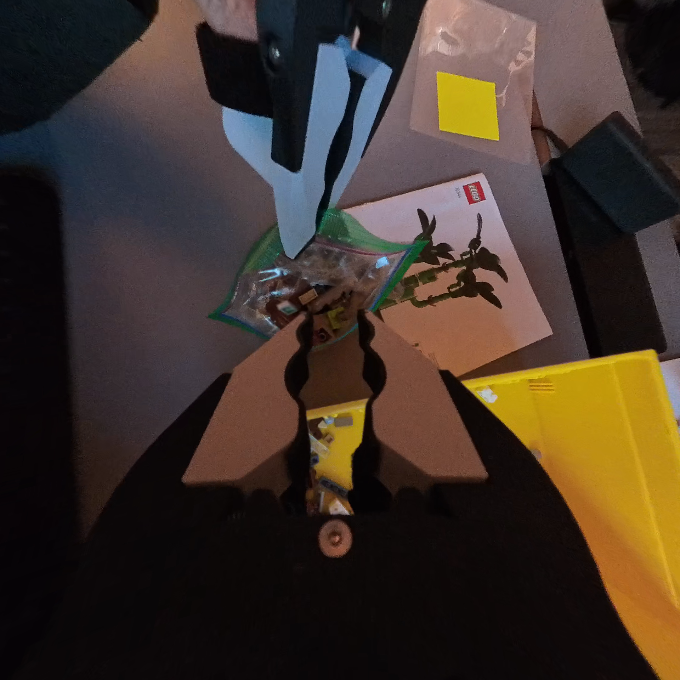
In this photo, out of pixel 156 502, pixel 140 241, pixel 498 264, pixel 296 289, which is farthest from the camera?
pixel 498 264

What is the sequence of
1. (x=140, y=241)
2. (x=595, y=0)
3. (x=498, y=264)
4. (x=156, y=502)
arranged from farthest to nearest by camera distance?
1. (x=595, y=0)
2. (x=498, y=264)
3. (x=140, y=241)
4. (x=156, y=502)

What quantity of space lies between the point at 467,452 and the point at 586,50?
0.610 m

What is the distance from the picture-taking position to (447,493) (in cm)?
6.1

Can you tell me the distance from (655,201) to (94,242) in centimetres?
56.0

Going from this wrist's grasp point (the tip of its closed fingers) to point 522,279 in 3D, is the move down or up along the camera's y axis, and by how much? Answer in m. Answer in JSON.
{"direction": "up", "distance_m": 0.053}

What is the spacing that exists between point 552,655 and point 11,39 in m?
0.313

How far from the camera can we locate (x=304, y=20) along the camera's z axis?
0.083 meters

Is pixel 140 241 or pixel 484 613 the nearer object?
pixel 484 613

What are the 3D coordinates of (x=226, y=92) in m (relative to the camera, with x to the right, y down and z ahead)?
(-0.047, -0.102, 0.117)

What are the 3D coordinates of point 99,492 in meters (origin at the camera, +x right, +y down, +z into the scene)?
(-0.184, 0.117, 0.218)

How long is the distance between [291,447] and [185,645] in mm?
36

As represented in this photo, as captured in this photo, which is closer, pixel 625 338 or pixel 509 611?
pixel 509 611

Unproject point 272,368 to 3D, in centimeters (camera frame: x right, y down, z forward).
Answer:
(-2.3, 1.0, 9.6)

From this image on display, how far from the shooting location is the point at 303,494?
0.773 feet

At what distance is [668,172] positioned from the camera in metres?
0.299

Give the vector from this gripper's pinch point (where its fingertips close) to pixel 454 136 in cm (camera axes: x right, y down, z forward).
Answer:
(13.3, -22.0, 17.4)

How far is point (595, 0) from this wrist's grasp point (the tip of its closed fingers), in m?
0.646

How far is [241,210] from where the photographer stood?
270mm

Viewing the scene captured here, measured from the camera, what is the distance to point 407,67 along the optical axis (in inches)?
12.95

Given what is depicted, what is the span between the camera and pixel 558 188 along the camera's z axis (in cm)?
34.5

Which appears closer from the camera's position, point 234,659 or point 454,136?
point 234,659

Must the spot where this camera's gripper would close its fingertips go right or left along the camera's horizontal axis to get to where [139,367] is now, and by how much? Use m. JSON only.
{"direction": "left", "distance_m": 0.164}

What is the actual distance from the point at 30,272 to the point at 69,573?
0.221 m

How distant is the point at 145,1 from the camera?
148 millimetres

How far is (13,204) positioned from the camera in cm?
21.9

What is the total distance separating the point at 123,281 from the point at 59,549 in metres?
0.201
